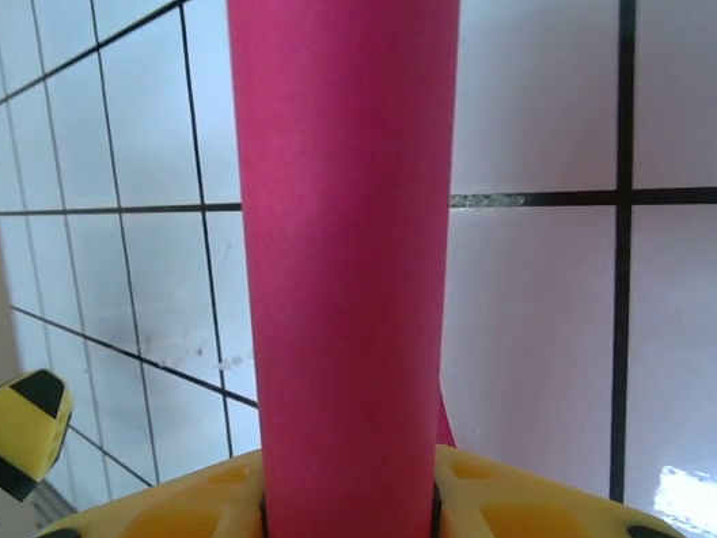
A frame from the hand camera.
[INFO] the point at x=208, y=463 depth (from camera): 31.6 cm
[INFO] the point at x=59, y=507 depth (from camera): 56.4 cm
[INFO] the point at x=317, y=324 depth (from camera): 4.7 cm
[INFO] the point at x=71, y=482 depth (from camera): 52.6 cm
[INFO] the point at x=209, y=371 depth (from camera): 29.6 cm
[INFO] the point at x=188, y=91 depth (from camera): 26.4 cm
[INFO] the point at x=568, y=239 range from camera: 15.1 cm
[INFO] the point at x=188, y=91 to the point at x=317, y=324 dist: 25.0 cm
